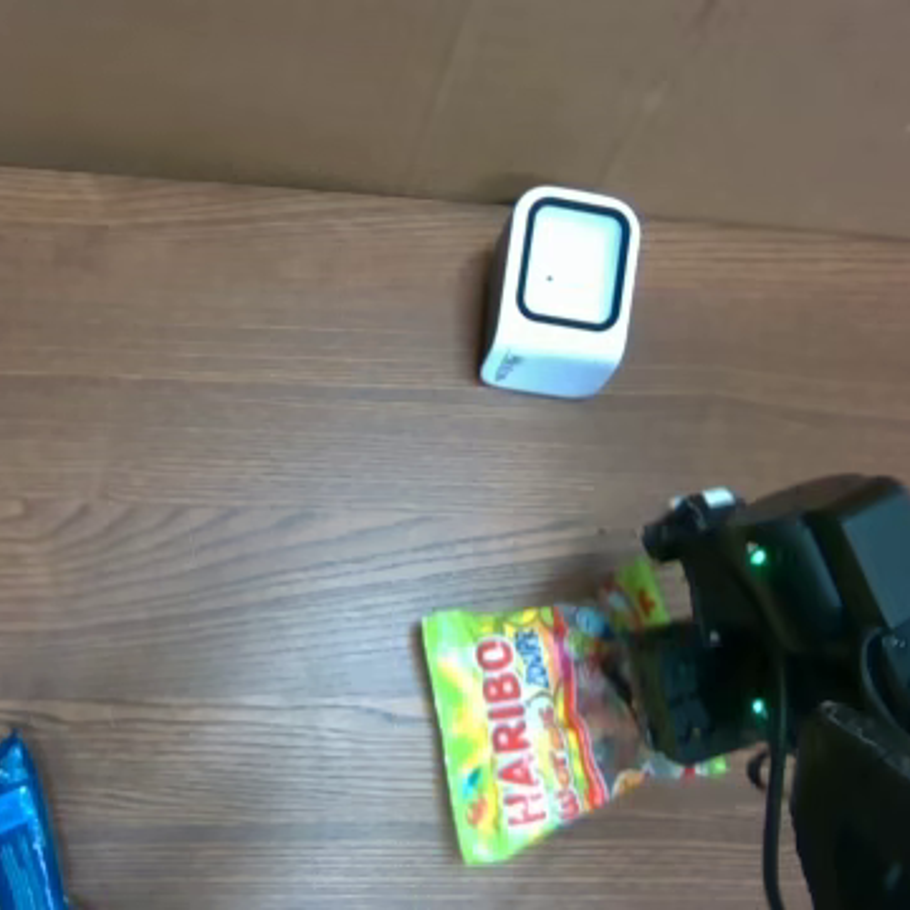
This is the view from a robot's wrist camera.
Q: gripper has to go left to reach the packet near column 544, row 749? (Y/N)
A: N.
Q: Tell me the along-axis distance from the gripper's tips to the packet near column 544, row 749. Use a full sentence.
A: In the pointing direction, the distance still to close between the jaws and the packet near column 544, row 749 is 0.303 meters.
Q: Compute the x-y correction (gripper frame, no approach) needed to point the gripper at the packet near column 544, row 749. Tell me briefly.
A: Shift 0.115 meters right and 0.312 meters down.
